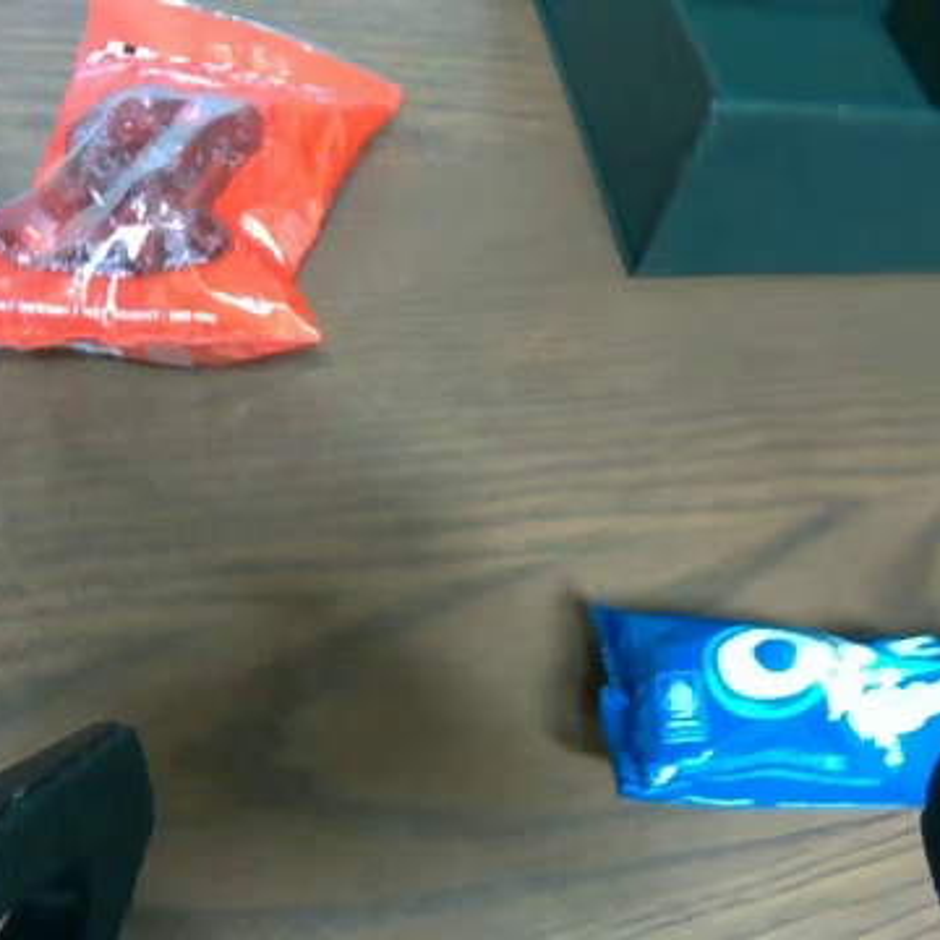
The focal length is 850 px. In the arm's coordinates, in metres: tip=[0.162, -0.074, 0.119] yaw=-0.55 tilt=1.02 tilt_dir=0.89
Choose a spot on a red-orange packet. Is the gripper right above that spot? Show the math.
Red-orange packet: pixel (134, 265)
Spot straight below the gripper: (410, 883)
Gap right in the image ≈ -0.093 m
Gap up in the image ≈ 0.150 m
Image right, in the arm's axes = (cos(yaw), sin(yaw)) = (cos(-0.55), sin(-0.55)) = (0.853, -0.523)
Image up, in the arm's axes = (-sin(yaw), cos(yaw)) = (0.523, 0.853)
Move = gap right × image right + gap up × image up = -0.093 × (0.853, -0.523) + 0.150 × (0.523, 0.853) = (-0.001, 0.177) m
Goal = tip + move = (0.162, -0.074) + (-0.001, 0.177) = (0.161, 0.103) m
Length of the move = √((-0.001)² + 0.177²) = 0.177 m
Lined up (within 0.02 m)? 0.177 ≥ 0.02, so no
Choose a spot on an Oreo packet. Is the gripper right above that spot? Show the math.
Oreo packet: pixel (761, 716)
Spot straight below the gripper: (410, 883)
Gap right in the image ≈ 0.077 m
Gap up in the image ≈ 0.035 m
Image right, in the arm's axes = (cos(yaw), sin(yaw)) = (cos(-0.55), sin(-0.55)) = (0.853, -0.523)
Image up, in the arm's axes = (-sin(yaw), cos(yaw)) = (0.523, 0.853)
Move = gap right × image right + gap up × image up = 0.077 × (0.853, -0.523) + 0.035 × (0.523, 0.853) = (0.084, -0.010) m
Goal = tip + move = (0.162, -0.074) + (0.084, -0.010) = (0.246, -0.084) m
Length of the move = √(0.084² + (-0.010)²) = 0.085 m
Lined up (within 0.02 m)? 0.085 ≥ 0.02, so no
